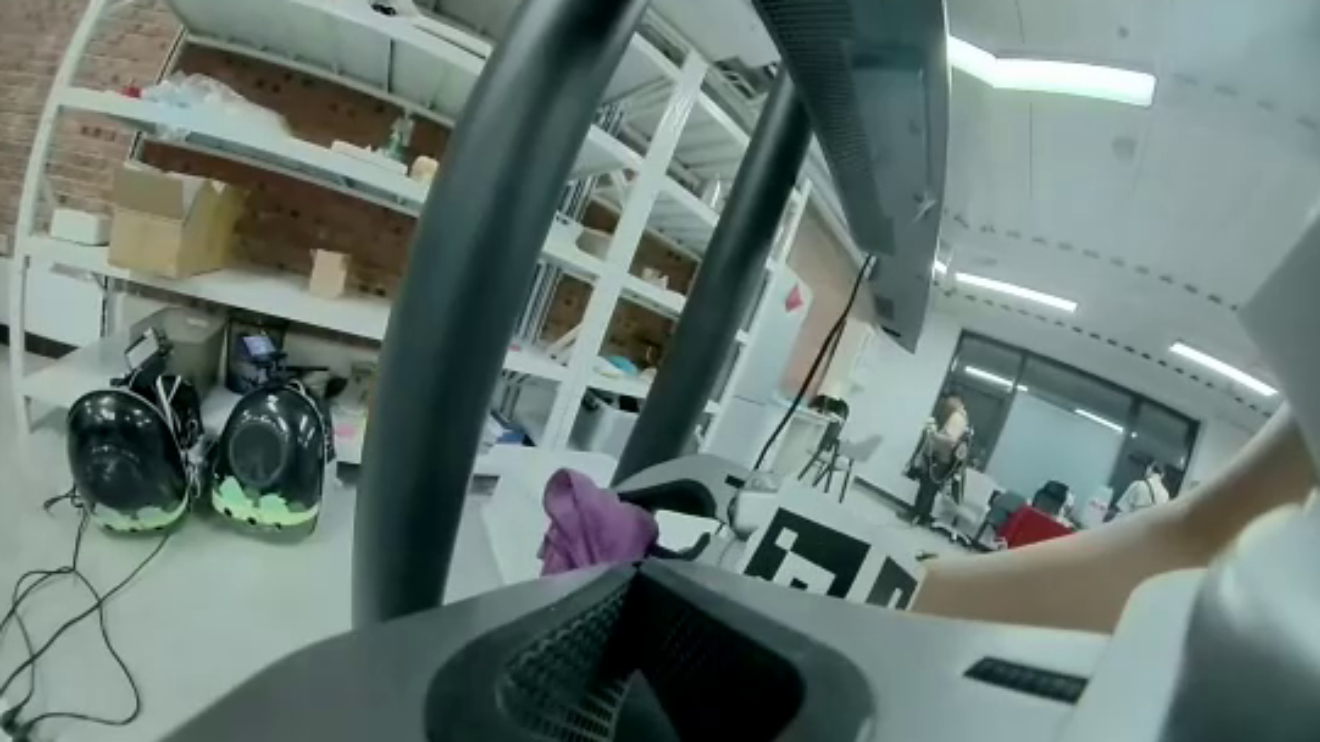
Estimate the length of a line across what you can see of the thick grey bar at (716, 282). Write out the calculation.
True size ≈ 4.7 cm
Edges: (697, 275), (752, 297)
Size in the image = sqrt((752 - 697)^2 + (297 - 275)^2) = 59 px
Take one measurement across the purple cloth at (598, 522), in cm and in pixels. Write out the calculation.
True size ≈ 6.9 cm
Edges: (550, 522), (655, 522)
Size in the image = 655 - 550 = 105 px
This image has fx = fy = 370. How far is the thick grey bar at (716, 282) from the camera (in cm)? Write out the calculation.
Depth = focal length * true size / size in the image = 370 * 4.7 / 59 = 29.5 cm
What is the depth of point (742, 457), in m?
2.453
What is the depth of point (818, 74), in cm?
14.2
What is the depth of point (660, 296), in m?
1.538
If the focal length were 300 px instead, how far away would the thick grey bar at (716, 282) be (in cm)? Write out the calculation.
Depth = focal length * true size / size in the image = 300 * 4.7 / 59 = 23.9 cm
